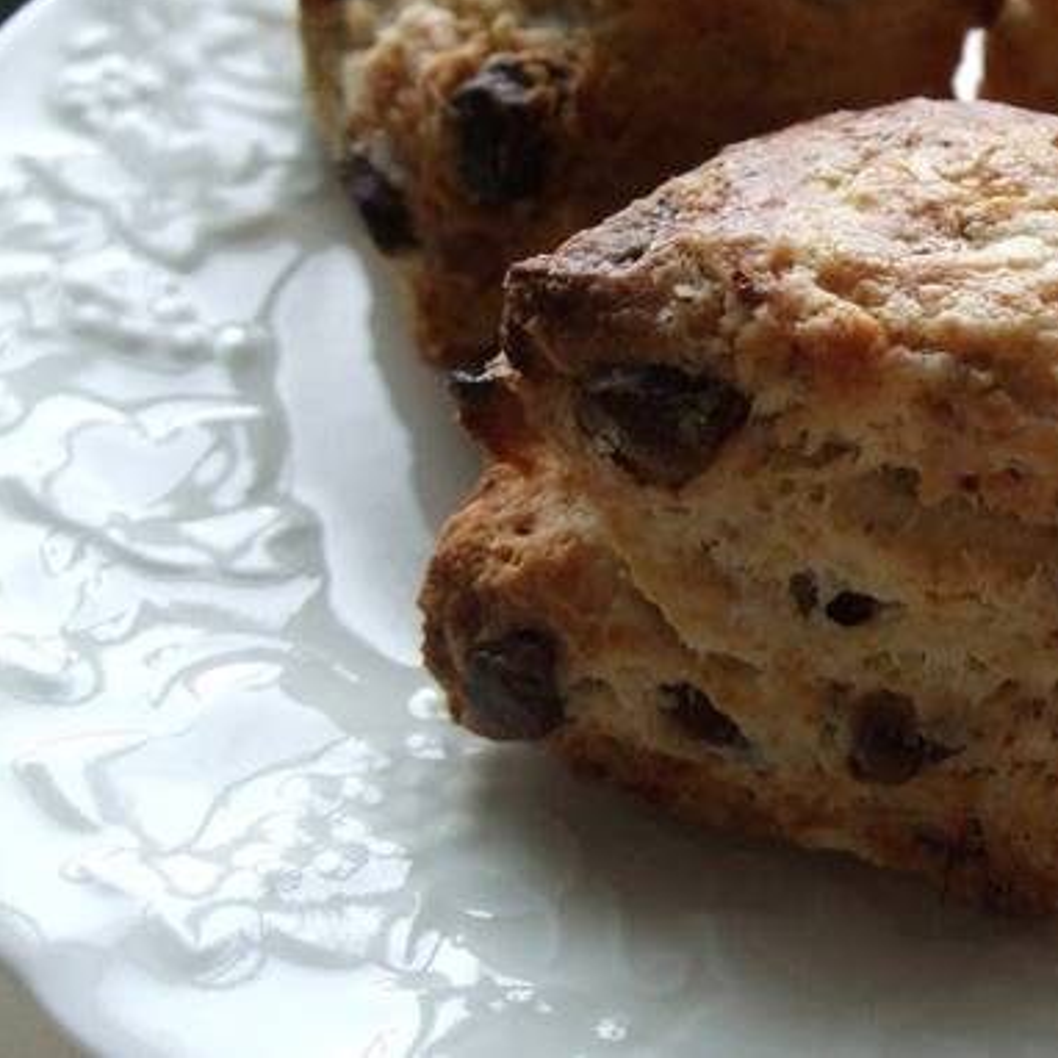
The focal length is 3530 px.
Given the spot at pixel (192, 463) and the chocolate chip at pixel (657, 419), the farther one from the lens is the spot at pixel (192, 463).
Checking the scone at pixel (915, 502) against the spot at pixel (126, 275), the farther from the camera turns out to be the spot at pixel (126, 275).
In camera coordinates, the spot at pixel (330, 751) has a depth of 0.256m.
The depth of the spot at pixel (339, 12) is 0.291m.
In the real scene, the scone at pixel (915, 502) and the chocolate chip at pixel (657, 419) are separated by 0.018m, point to point.
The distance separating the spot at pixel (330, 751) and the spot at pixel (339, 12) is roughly 0.067m.
